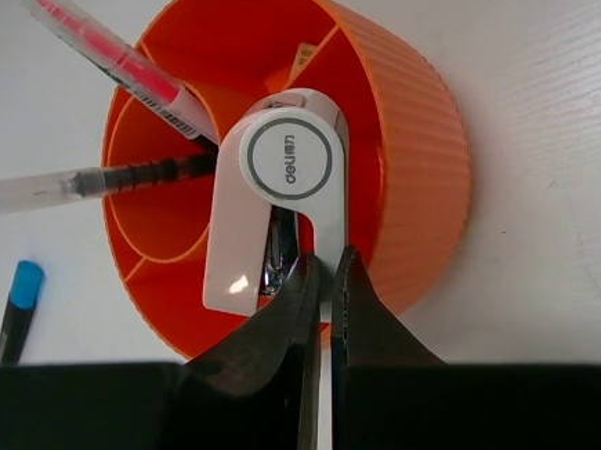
Prompt: Do you think point (148, 66) or point (155, 13) is closer to the camera?
Response: point (148, 66)

Prompt: Do you think the pink pencil at pixel (116, 65) or the dark pen at pixel (89, 184) is closer to the camera?
Response: the pink pencil

Prompt: Do you think point (434, 264) or point (257, 76) is closer to the camera?
Response: point (434, 264)

